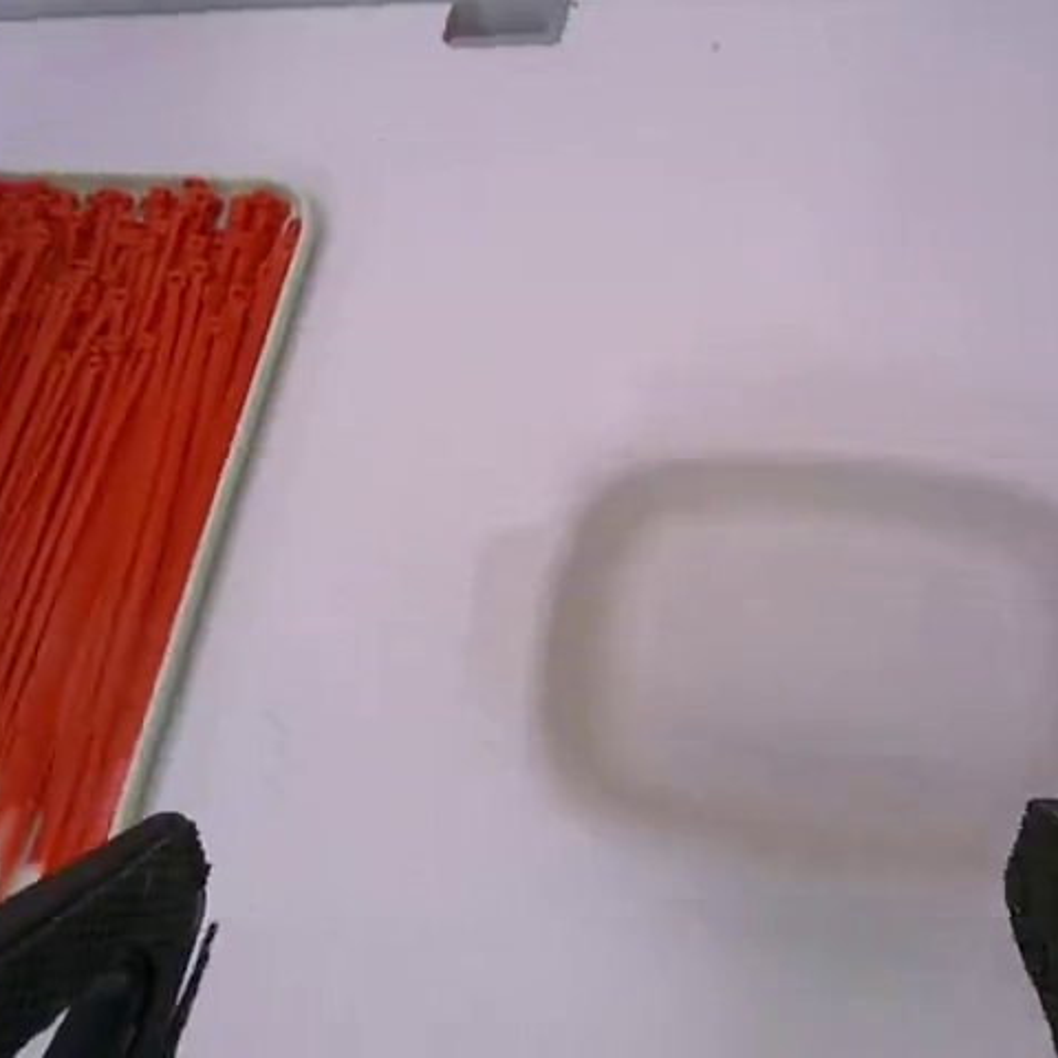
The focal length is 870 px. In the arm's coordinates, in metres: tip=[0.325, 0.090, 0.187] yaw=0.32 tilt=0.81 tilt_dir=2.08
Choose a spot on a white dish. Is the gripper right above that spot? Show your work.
White dish: at (823, 640)
Spot straight below the gripper: (738, 845)
Gap right in the picture ≈ 0.034 m
Gap up in the picture ≈ 0.070 m
Picture right, in the arm's axes = (cos(yaw), sin(yaw)) = (cos(0.32), sin(0.32)) = (0.949, 0.315)
Picture up, in the arm's axes = (-sin(yaw), cos(yaw)) = (-0.315, 0.949)
Move = gap right × picture right + gap up × picture up = 0.034 × (0.949, 0.315) + 0.070 × (-0.315, 0.949) = (0.010, 0.077) m
Goal = tip + move = (0.325, 0.090) + (0.010, 0.077) = (0.335, 0.167) m
Length of the move = √(0.010² + 0.077²) = 0.078 m
Lined up (within 0.02 m)? 0.078 ≥ 0.02, so no
